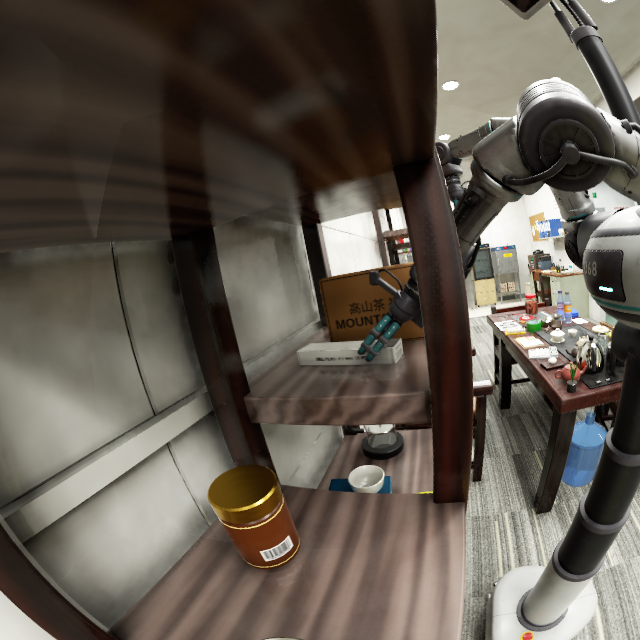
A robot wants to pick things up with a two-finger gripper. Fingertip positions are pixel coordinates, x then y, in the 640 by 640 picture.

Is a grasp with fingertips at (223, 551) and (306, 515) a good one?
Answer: No

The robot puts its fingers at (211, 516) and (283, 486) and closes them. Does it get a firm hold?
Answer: Yes

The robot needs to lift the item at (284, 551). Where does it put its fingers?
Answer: [[212, 519], [287, 491]]

